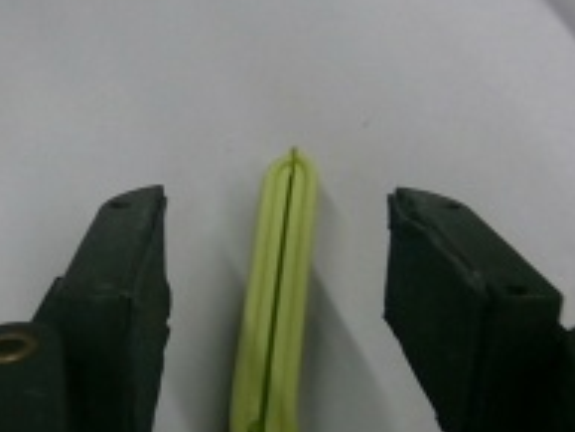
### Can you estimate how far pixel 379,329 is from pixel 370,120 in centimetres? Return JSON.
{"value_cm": 4.5}

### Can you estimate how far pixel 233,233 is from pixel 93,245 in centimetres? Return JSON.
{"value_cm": 5.2}

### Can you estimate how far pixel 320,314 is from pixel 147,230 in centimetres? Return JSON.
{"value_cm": 5.1}

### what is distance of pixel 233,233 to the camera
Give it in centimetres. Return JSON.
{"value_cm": 13.0}

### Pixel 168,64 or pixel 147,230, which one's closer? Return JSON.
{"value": "pixel 147,230"}

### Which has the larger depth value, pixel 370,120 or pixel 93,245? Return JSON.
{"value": "pixel 370,120"}

